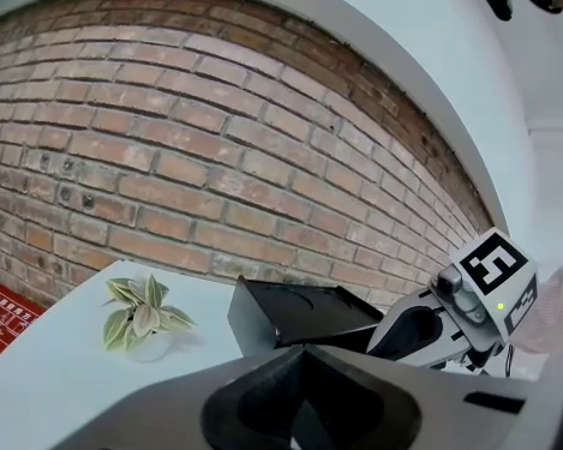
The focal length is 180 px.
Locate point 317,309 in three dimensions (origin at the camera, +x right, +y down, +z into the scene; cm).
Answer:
(5.5, 13.1, 25.9)

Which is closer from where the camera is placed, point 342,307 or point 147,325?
point 147,325

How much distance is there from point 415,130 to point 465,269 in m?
0.59

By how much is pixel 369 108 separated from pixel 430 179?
13.87 inches

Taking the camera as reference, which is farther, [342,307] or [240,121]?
[240,121]

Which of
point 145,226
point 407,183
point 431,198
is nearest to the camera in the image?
point 145,226

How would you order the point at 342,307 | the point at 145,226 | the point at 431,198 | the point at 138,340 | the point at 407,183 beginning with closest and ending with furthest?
1. the point at 138,340
2. the point at 342,307
3. the point at 145,226
4. the point at 407,183
5. the point at 431,198

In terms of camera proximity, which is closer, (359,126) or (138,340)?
(138,340)

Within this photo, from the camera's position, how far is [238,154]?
37.8 cm

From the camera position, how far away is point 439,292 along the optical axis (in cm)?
14.6

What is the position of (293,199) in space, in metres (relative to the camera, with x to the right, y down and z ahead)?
(0.027, -0.059, 0.421)

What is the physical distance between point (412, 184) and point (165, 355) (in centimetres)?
73.7

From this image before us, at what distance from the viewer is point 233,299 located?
0.27 meters

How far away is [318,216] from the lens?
1.452ft

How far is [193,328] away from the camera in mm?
226

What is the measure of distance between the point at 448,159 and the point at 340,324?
2.654ft

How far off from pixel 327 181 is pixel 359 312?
12.16 inches

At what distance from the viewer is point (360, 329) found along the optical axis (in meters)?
0.23

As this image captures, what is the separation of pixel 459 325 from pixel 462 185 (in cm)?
89.5

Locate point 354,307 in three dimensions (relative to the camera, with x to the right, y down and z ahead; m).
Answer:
(0.141, 0.159, 0.309)

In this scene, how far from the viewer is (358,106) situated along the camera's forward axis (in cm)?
43.4

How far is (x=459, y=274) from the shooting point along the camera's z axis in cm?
12.6

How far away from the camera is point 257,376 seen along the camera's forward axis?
2.40 inches
